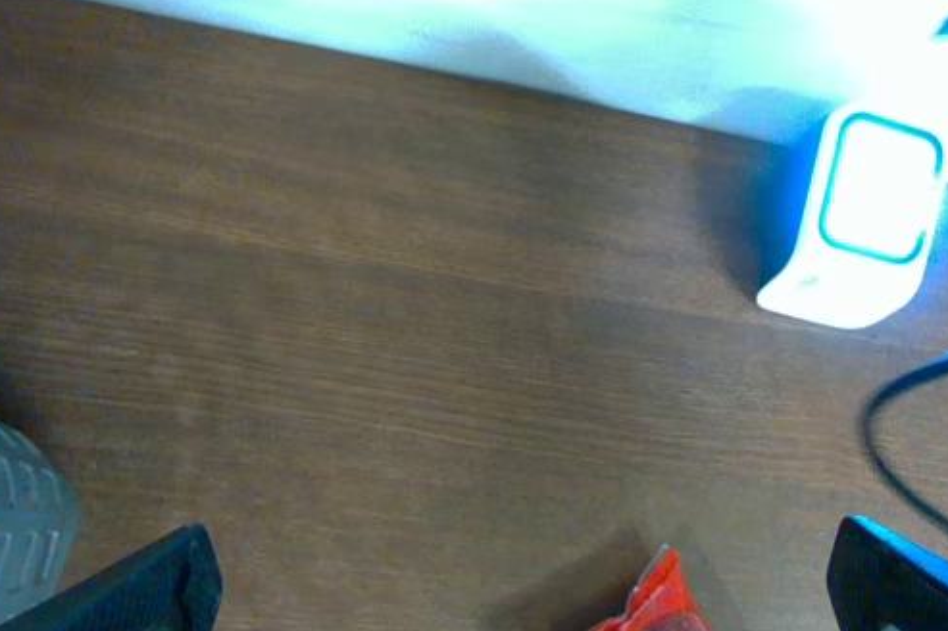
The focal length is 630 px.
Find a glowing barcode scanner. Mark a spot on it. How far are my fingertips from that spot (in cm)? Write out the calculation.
Where the fingertips would meet: at (523, 557), depth ≈ 9.5 cm
Glowing barcode scanner: at (870, 179), depth ≈ 38.8 cm
Ahead = object depth - fingertip depth = 38.8 - 9.5 = 29.3 cm
Right of the fingertips ≈ 21.4 cm
Down from the fingertips ≈ -13.2 cm
Total distance = sqrt(ahead^2 + right^2 + down^2) = sqrt(29.3^2 + 21.4^2 + (-13.2)^2) = 38.6 cm
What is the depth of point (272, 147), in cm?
40.2
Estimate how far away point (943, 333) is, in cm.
46.5
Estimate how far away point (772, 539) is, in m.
0.396
